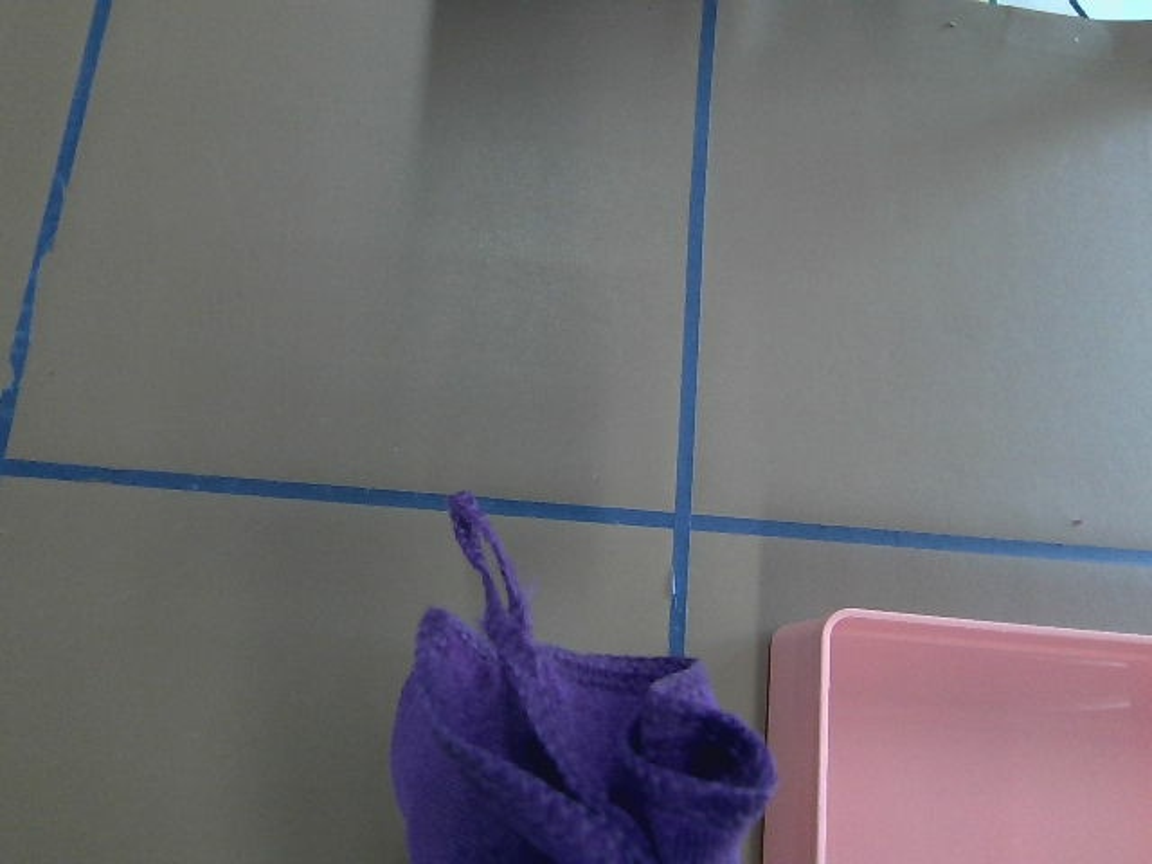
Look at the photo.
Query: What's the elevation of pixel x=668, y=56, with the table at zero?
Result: around 0.0in
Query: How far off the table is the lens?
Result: around 19.7in
